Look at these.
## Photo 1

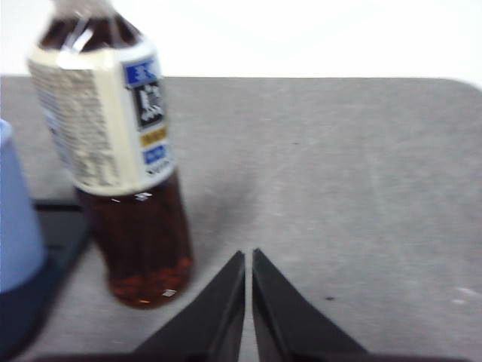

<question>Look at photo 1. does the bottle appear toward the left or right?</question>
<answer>left</answer>
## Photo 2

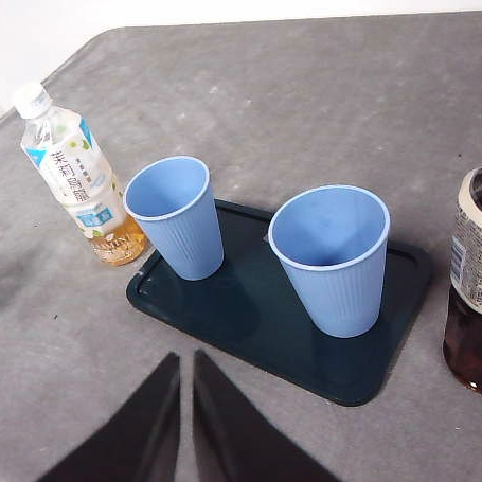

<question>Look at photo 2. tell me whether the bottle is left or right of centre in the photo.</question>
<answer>left</answer>
